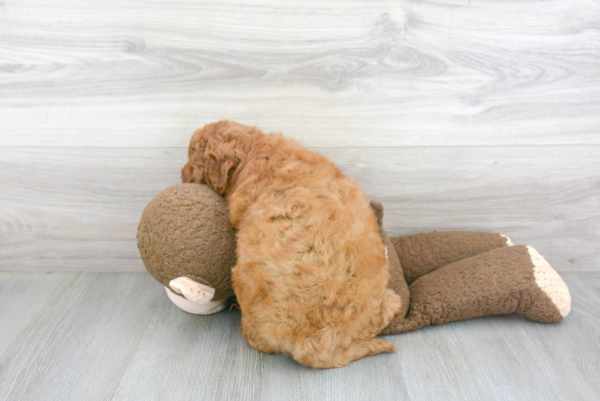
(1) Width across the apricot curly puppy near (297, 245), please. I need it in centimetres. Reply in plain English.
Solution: Just about 17.1cm.
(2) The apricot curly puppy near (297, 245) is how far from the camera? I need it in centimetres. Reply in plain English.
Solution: It's roughly 49.6cm from the lens.
